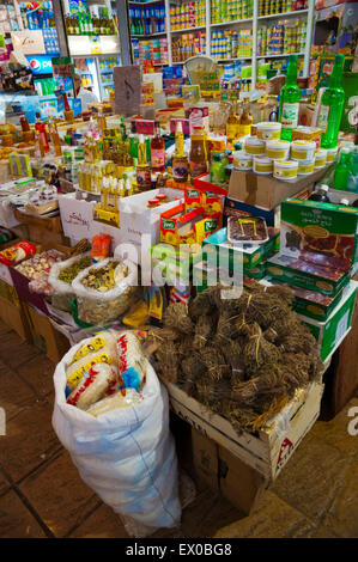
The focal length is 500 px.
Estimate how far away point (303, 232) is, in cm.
164.6
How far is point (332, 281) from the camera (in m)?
1.566
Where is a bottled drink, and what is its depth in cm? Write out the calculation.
Location: (332, 105)
Opposite edges: (327, 147), (339, 55)
Size in pixels = sqrt((339 - 327)**2 + (147 - 55)**2) = 93 px
True size ~ 36.2 cm
Distance from the camera = focal length * true size / size in pixels = 500 * 36.2 / 93 = 194.6 cm
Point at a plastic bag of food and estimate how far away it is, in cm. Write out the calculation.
Location: (125, 451)
Opposite edges: (65, 355), (173, 525)
Size in pixels = sqrt((173 - 65)**2 + (525 - 355)**2) = 201 px
True size ~ 60.0 cm
Distance from the camera = focal length * true size / size in pixels = 500 * 60.0 / 201 = 149.3 cm
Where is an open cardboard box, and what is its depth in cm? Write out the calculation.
Location: (268, 188)
Opposite edges: (229, 191), (325, 175)
Size in pixels = sqrt((325 - 229)**2 + (191 - 175)**2) = 97 px
True size ~ 35.7 cm
Distance from the camera = focal length * true size / size in pixels = 500 * 35.7 / 97 = 184.0 cm
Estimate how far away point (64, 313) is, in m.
2.154
